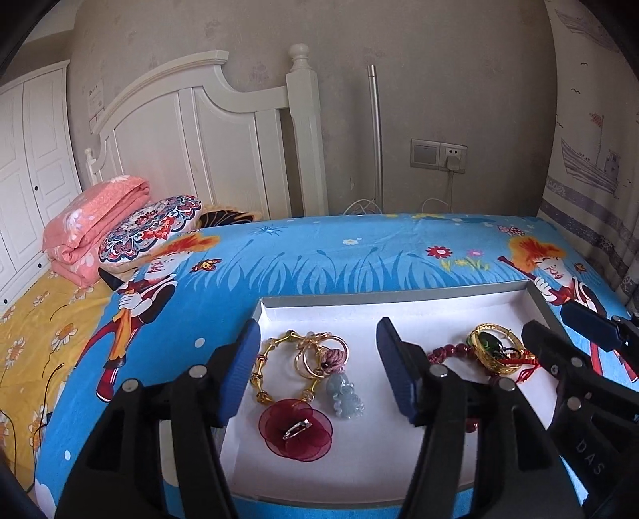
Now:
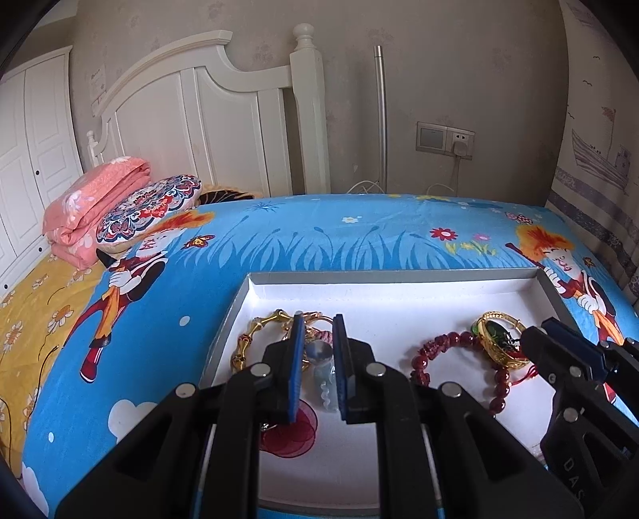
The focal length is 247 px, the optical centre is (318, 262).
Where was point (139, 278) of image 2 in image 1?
[149, 300]
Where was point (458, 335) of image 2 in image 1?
[454, 347]
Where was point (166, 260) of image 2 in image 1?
[175, 284]
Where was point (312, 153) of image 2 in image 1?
[310, 173]
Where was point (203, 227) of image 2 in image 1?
[210, 251]
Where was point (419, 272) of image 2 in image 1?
[417, 291]
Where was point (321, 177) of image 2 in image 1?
[319, 196]
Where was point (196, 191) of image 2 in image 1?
[197, 211]
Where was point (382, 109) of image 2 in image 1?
[377, 128]
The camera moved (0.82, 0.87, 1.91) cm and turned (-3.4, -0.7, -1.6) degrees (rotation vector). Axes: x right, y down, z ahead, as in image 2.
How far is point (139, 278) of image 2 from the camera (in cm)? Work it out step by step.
Same point in image 1: (149, 300)
Lens distortion: too large to triangulate
Estimated depth ≈ 25.7 cm
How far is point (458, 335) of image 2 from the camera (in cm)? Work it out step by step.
Same point in image 1: (454, 347)
Lens distortion: too large to triangulate
Estimated depth ≈ 15.7 cm
